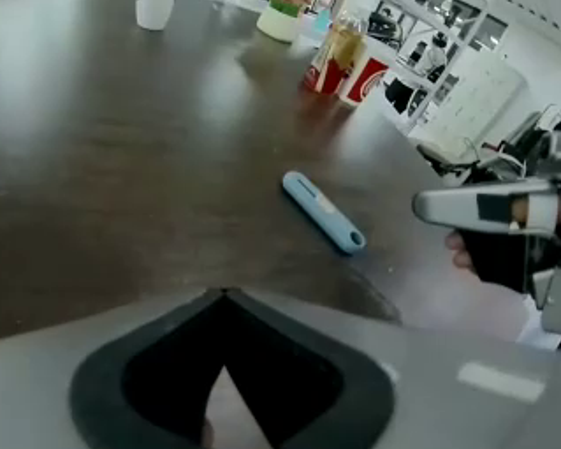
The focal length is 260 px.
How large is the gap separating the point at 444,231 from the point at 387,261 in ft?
0.546

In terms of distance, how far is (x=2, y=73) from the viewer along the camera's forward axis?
0.552 ft

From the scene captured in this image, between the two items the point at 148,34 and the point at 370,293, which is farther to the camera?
the point at 148,34

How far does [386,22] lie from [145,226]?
190.1cm

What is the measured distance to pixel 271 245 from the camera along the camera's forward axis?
0.228 metres

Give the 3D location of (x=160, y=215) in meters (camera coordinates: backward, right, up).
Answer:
(-0.192, -0.092, 0.004)

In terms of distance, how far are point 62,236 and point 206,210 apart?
0.371ft

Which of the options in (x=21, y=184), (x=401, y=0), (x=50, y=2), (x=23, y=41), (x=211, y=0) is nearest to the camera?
(x=21, y=184)

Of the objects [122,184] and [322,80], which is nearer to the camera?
[122,184]

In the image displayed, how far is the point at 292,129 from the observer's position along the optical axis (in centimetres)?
35.9

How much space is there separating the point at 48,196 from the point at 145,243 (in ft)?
0.276

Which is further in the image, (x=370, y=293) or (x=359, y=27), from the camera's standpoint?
(x=359, y=27)

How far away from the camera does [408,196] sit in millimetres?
395

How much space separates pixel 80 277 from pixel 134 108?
19.6 cm

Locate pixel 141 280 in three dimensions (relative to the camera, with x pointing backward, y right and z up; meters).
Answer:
(-0.159, -0.088, -0.040)

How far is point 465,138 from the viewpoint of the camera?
4026 mm

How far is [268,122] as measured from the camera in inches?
13.42

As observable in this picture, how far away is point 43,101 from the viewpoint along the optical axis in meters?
0.184

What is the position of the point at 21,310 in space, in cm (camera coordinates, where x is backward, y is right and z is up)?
(-11.0, -14.2, -5.9)

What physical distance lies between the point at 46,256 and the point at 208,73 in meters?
0.349

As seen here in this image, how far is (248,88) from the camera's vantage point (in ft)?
1.243

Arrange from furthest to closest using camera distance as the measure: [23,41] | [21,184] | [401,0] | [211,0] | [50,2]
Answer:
[401,0] > [211,0] > [50,2] > [23,41] > [21,184]

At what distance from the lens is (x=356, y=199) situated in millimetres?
325
